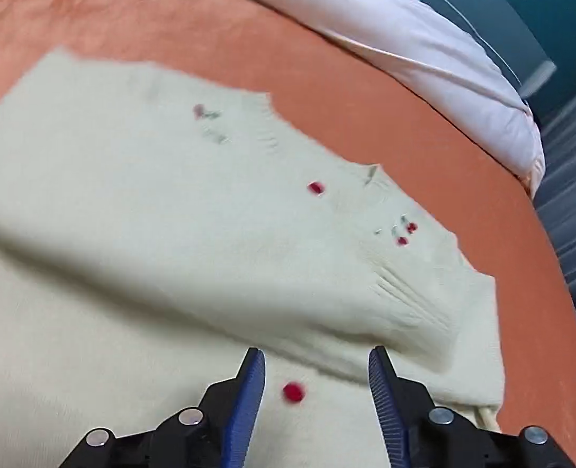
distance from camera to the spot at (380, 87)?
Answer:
0.641 metres
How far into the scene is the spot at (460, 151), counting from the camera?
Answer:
0.744 metres
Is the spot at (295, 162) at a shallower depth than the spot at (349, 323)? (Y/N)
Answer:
N
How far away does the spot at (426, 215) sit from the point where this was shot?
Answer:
0.355 metres
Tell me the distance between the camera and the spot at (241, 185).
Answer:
0.217 metres
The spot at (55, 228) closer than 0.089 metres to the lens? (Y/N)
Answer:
N
